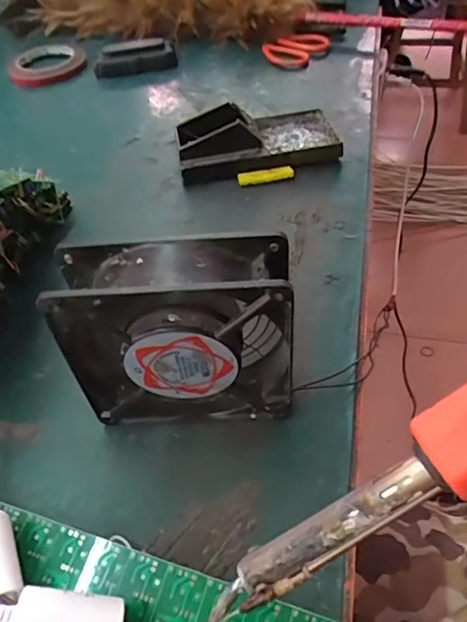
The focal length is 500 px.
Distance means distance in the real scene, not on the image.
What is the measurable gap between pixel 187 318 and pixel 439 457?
0.134 metres

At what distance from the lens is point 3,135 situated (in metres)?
0.605

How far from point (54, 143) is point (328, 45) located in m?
0.380

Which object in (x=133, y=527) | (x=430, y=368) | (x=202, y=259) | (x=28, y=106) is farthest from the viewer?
(x=430, y=368)

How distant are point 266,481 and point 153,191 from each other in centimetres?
30.7

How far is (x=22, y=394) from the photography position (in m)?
0.340

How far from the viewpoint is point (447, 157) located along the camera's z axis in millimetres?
1962

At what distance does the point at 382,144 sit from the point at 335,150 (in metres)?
1.293

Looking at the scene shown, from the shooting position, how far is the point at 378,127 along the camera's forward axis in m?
1.595

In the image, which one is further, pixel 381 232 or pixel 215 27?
pixel 381 232

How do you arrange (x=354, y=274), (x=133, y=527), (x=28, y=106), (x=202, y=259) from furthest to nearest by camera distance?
(x=28, y=106), (x=354, y=274), (x=133, y=527), (x=202, y=259)

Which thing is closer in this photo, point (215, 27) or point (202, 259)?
point (202, 259)

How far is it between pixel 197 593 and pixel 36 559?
3.35 inches

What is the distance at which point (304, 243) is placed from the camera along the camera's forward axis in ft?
1.371

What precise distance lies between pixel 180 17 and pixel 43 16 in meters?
0.250

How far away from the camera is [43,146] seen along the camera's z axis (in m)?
0.569

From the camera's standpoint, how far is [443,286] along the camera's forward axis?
1.488 metres

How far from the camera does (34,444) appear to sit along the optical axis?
0.312 meters

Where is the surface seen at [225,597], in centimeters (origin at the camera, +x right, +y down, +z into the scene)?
(-0.3, 11.1, 19.3)

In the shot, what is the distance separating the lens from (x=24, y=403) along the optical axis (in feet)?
1.092

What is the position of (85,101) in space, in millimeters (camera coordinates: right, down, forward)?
(-184, -261, 619)

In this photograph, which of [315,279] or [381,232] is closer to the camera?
[315,279]

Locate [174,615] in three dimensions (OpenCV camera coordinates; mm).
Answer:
(-27, 141, 230)
